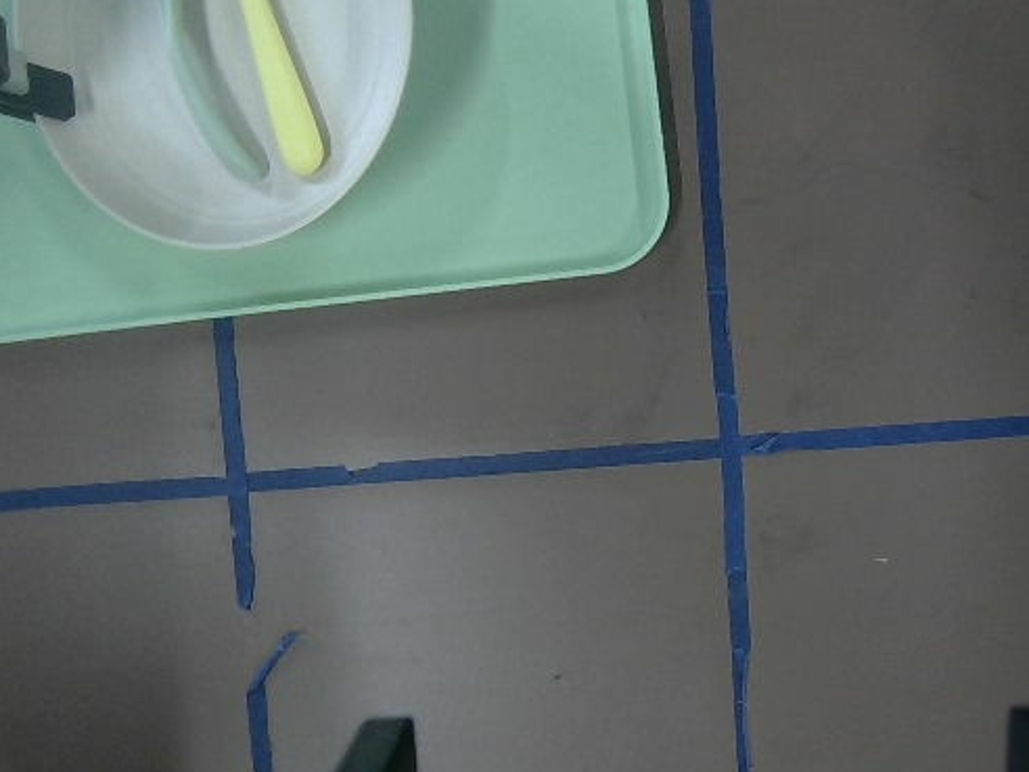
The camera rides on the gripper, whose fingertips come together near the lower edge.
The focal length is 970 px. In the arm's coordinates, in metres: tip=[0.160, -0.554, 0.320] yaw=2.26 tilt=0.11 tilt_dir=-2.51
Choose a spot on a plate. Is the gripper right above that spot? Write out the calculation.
Plate: pixel (134, 151)
Spot straight below the gripper: (660, 507)
Gap right in the image ≈ -0.251 m
Gap up in the image ≈ 0.178 m
Image right, in the arm's axes = (cos(yaw), sin(yaw)) = (cos(2.26), sin(2.26)) = (-0.636, 0.772)
Image up, in the arm's axes = (-sin(yaw), cos(yaw)) = (-0.772, -0.636)
Move = gap right × image right + gap up × image up = -0.251 × (-0.636, 0.772) + 0.178 × (-0.772, -0.636) = (0.022, -0.307) m
New position = tip + move = (0.160, -0.554) + (0.022, -0.307) = (0.182, -0.861) m
Length of the move = √(0.022² + (-0.307)²) = 0.308 m
Lined up (within 0.02 m)? 0.308 ≥ 0.02, so no
